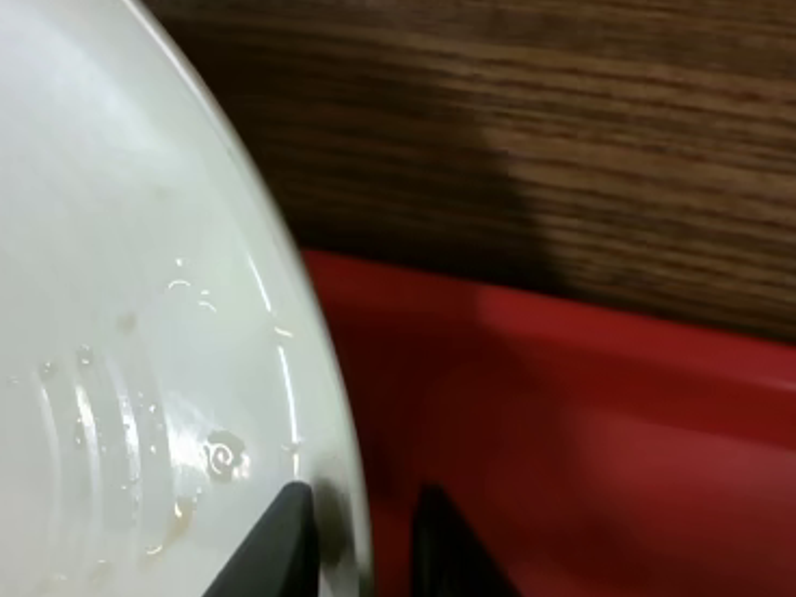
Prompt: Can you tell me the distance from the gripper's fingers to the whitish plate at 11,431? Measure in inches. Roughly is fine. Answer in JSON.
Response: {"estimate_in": 2}

